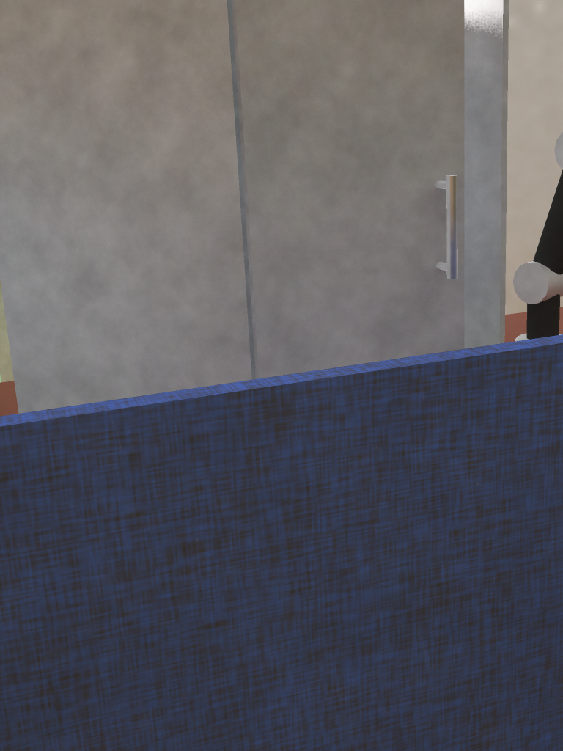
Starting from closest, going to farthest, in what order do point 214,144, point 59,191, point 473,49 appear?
point 214,144 → point 59,191 → point 473,49

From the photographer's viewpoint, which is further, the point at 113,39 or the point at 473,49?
the point at 473,49

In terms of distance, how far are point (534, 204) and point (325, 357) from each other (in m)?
3.931

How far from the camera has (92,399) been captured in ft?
3.266

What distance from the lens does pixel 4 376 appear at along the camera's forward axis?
13.181 feet

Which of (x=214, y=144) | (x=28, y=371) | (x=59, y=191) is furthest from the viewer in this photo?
(x=28, y=371)

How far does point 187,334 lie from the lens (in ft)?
3.068

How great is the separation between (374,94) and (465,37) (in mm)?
340

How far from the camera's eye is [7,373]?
13.213 feet

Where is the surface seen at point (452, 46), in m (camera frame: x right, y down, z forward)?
(0.170, -0.327, 0.890)

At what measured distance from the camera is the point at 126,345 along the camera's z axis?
0.962 m

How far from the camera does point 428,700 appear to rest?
632 millimetres

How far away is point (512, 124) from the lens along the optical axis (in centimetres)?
455.3

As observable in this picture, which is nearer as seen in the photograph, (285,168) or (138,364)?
(285,168)

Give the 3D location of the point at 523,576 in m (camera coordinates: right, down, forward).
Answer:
(0.171, 0.143, 0.634)

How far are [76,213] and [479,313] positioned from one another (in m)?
0.572

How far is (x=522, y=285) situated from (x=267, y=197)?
2.133 ft

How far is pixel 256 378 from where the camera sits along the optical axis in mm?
928

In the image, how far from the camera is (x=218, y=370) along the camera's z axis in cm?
93.5

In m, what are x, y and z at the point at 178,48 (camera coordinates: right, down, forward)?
(-0.099, -0.313, 0.855)

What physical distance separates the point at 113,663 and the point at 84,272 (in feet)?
1.678

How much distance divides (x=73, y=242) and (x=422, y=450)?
51.9 centimetres
